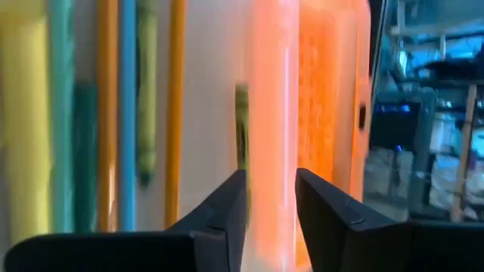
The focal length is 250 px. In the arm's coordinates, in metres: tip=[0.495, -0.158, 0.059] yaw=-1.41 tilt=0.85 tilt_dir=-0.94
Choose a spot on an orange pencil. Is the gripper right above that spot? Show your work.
Orange pencil: pixel (104, 14)
Spot straight below the gripper: (198, 166)
Error right in the image ≈ -0.055 m
Error up in the image ≈ 0.069 m
Image right, in the arm's axes = (cos(yaw), sin(yaw)) = (cos(-1.41), sin(-1.41)) = (0.160, -0.987)
Image up, in the arm's axes = (-sin(yaw), cos(yaw)) = (0.987, 0.160)
Move = error right × image right + error up × image up = -0.055 × (0.160, -0.987) + 0.069 × (0.987, 0.160) = (0.059, 0.065) m
Target = tip + move = (0.495, -0.158) + (0.059, 0.065) = (0.554, -0.093) m
Distance to move = √(0.059² + 0.065²) = 0.088 m
Lined up (within 0.02 m)? 0.088 ≥ 0.02, so no
